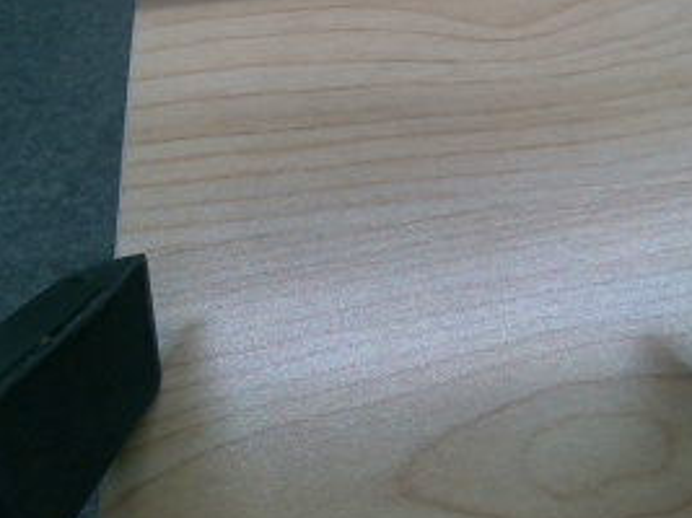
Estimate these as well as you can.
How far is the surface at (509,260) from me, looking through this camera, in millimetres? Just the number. 104
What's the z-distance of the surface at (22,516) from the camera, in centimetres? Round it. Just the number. 6
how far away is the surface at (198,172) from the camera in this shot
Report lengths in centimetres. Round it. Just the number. 12
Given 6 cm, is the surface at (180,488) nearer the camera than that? no
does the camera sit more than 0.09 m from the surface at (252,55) yes
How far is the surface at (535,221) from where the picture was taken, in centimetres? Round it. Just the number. 11
